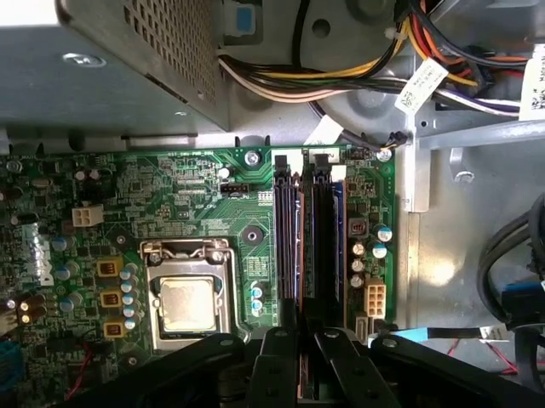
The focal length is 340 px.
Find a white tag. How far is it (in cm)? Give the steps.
Position in the image: (430, 74)
Endpoints: (409, 79), (430, 95)
Span in the image = √((430 − 409)² + (95 − 79)²) = 26 px
True span ≈ 1.2 cm
Distance from the camera = focal length × true span / span in the image = 340 × 1.2 / 26 = 15.7 cm
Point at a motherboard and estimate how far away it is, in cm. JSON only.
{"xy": [137, 254], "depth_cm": 19.3}
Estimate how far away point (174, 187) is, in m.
0.188
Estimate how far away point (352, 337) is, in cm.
11.9
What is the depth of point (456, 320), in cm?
21.6
